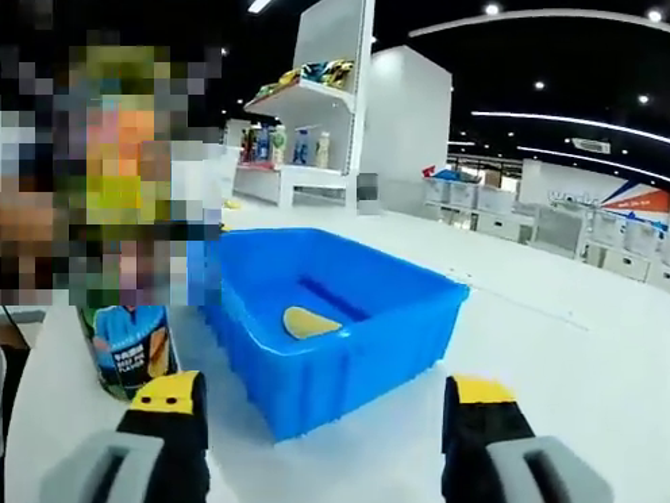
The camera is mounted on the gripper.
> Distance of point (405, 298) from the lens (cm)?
About 25.0 cm
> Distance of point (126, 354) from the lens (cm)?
About 12.4 cm
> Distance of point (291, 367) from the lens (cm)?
About 11.5 cm
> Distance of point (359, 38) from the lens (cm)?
About 110.4 cm
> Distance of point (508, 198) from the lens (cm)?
About 228.2 cm
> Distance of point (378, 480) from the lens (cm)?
About 11.6 cm
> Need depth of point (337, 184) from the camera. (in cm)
About 124.8 cm
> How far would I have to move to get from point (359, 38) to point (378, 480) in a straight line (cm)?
About 152.5 cm
